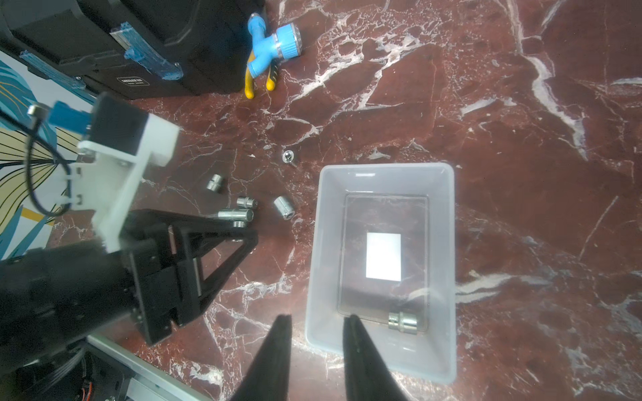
**Along the tool's pointing axis, how far past the tip is the plain white label at <382, 244>? Use a full sentence.**
The gripper's remaining advance to be level with the plain white label at <382, 244> is 13.8 cm.

**Figure out whether the plain white label at <382, 244> lies left or right of the hand. Use a full sentence.**
To line up with the plain white label at <382, 244>, the gripper must shift right.

